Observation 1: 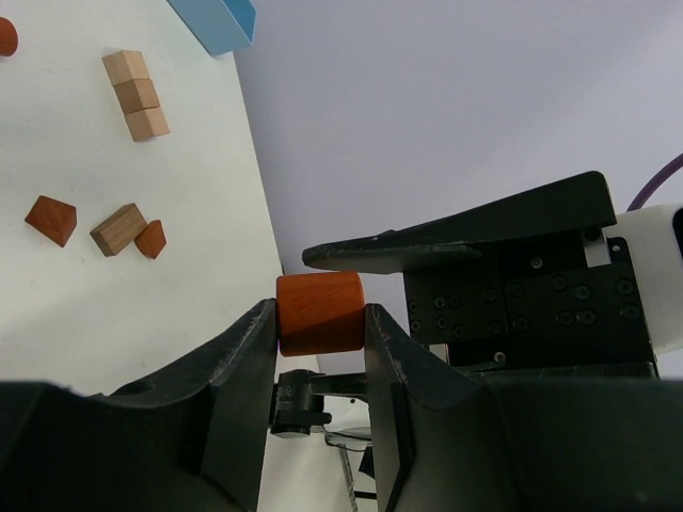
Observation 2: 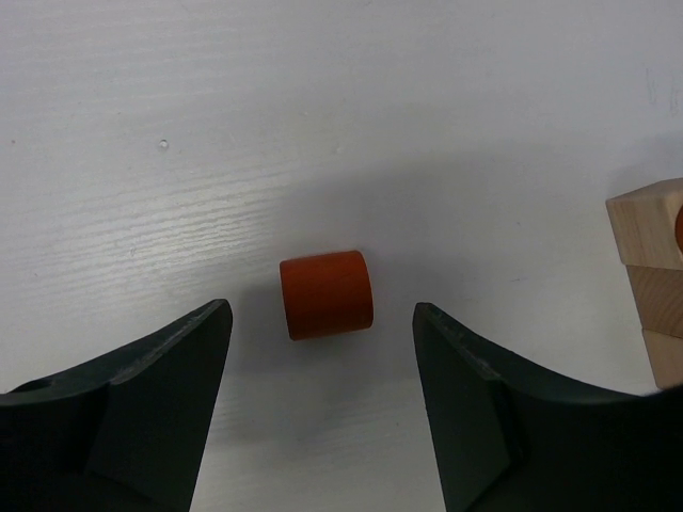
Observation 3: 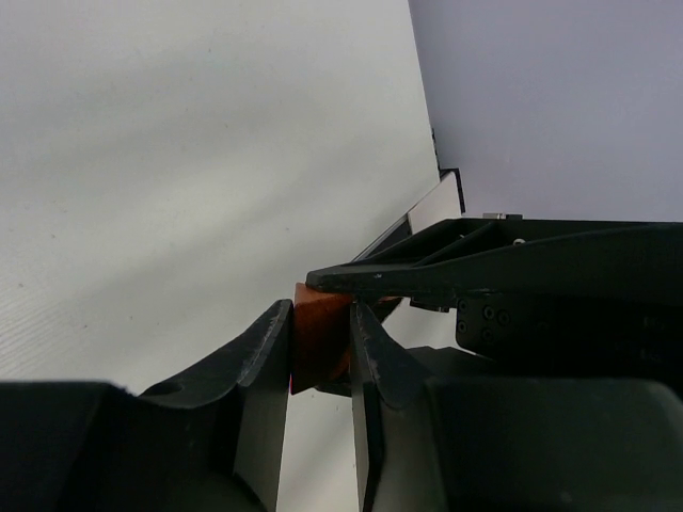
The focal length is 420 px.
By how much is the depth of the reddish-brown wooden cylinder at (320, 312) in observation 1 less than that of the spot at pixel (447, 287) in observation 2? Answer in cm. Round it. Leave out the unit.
3
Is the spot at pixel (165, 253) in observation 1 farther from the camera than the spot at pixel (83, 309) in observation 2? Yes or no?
yes
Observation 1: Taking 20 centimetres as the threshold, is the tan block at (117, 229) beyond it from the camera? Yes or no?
yes
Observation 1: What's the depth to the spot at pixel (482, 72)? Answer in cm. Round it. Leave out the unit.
66
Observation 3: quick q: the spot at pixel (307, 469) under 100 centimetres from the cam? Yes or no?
yes
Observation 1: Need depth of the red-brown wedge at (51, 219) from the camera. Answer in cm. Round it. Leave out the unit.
36
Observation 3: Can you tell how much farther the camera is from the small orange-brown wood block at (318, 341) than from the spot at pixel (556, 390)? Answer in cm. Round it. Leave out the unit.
11
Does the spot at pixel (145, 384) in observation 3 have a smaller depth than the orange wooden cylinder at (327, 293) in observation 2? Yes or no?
no
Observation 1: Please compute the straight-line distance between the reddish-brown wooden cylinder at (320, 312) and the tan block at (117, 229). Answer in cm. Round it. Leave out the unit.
36
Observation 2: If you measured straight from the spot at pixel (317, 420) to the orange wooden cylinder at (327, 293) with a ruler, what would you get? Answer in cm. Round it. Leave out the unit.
6
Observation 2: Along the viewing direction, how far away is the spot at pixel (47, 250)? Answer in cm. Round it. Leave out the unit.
15
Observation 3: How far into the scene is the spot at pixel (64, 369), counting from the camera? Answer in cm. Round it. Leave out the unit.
31
